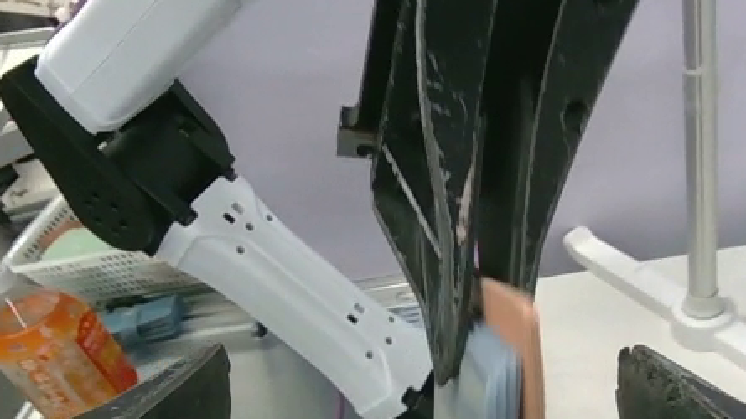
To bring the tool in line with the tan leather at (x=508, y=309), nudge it right.
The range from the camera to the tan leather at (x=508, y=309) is one hundred eighty millimetres.
